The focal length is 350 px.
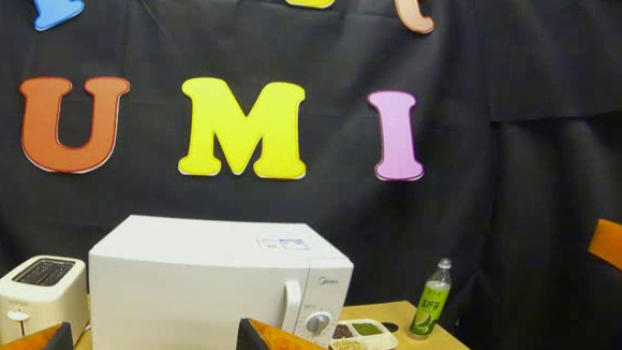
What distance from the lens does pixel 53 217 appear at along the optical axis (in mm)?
650

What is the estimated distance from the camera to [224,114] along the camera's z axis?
83.3cm

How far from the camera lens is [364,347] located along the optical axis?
60.1cm

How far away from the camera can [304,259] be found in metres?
0.492

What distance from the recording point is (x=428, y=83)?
994 mm

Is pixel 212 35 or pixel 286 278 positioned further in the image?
pixel 212 35

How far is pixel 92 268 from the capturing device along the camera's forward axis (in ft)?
1.242

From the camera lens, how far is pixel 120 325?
40.1 cm

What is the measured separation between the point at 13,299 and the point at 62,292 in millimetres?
80

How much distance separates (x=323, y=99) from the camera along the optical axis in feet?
3.009

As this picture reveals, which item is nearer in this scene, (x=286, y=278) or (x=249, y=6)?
(x=286, y=278)

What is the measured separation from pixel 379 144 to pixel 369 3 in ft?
1.612

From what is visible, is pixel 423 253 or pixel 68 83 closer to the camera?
pixel 68 83

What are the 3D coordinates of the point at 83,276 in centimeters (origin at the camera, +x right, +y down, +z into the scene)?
(-37.9, 20.9, 47.4)

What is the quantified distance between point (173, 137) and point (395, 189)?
0.621 meters

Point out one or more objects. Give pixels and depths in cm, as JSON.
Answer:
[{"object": "white toaster", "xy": [40, 295], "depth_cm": 33.7}, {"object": "green bottle", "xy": [430, 300], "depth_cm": 64.7}, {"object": "white divided food tray", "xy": [364, 336], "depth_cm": 64.5}, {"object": "white microwave oven", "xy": [208, 290], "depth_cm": 43.5}]

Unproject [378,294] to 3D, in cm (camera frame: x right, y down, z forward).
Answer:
(22.5, 38.0, 95.2)

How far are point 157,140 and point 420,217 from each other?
0.780 meters
